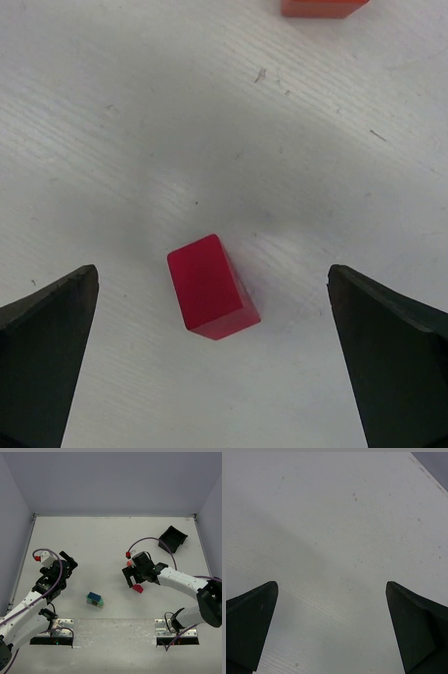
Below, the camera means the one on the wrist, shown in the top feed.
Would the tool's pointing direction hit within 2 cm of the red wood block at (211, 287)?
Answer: No.
